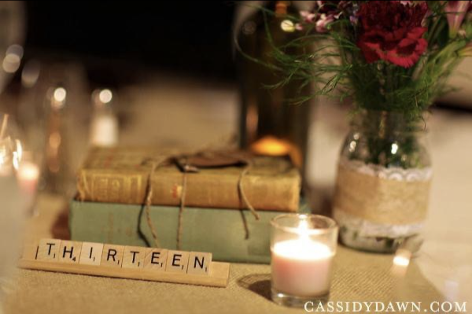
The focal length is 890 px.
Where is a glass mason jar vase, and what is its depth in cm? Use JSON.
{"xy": [382, 181], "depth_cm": 79.8}
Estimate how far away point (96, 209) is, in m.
0.776
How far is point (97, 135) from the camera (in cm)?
111.8
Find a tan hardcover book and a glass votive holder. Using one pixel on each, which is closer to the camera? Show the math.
Tan hardcover book: at (200, 183), depth ≈ 76.9 cm
Glass votive holder: at (301, 258), depth ≈ 68.8 cm
Depths: 68.8 < 76.9
Answer: glass votive holder
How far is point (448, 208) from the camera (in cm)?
96.9
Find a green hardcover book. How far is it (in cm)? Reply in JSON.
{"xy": [165, 222], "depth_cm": 77.3}
